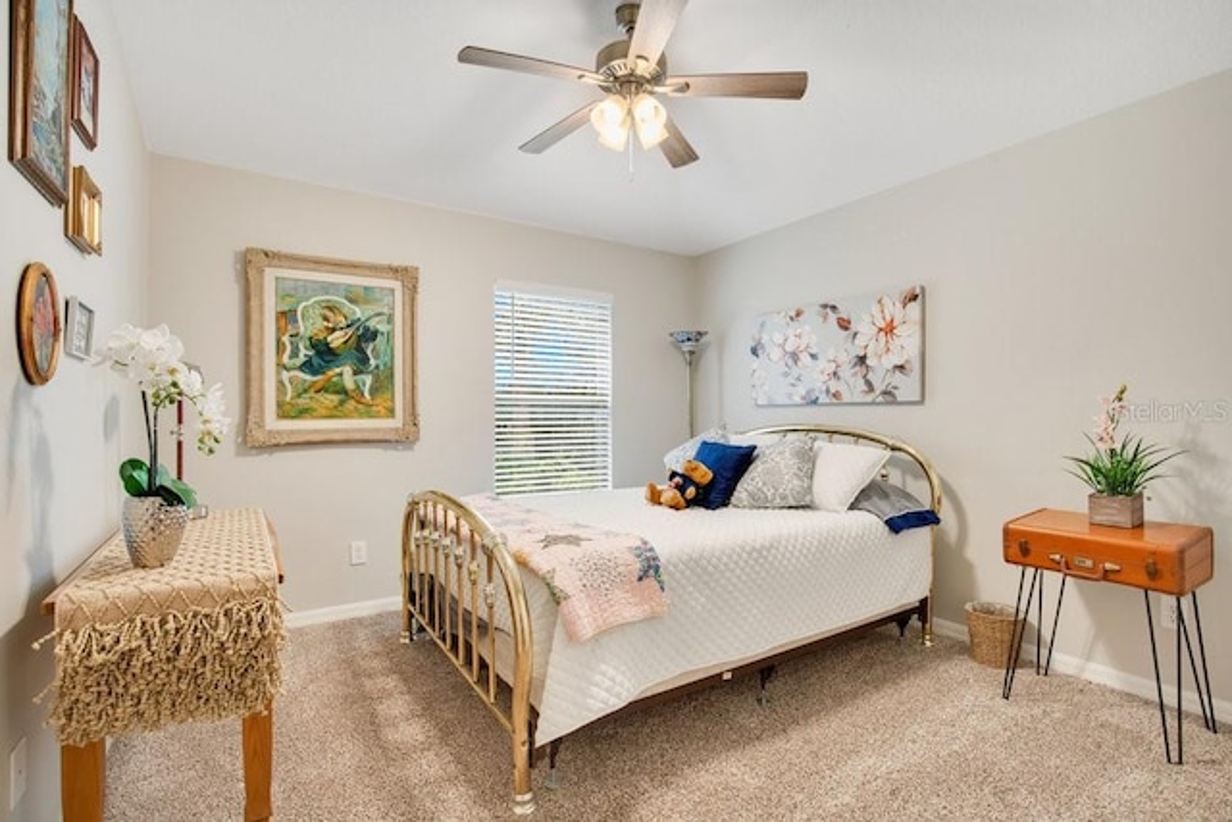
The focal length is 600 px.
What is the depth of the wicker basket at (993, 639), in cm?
274.6
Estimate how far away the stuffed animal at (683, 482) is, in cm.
305.3
